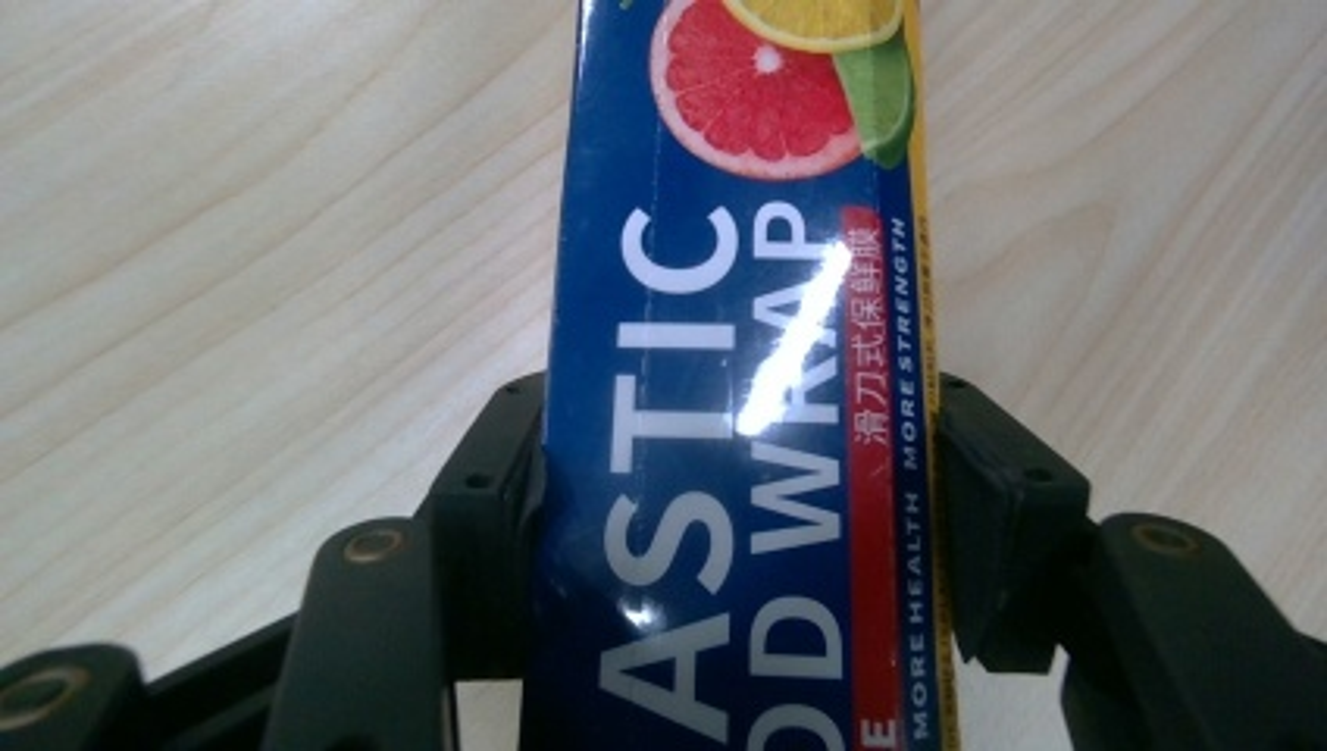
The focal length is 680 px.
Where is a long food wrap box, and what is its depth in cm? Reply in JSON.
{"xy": [740, 602], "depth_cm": 7.6}
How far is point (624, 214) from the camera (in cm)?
9.1
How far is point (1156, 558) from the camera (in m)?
0.063
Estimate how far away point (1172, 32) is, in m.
0.171
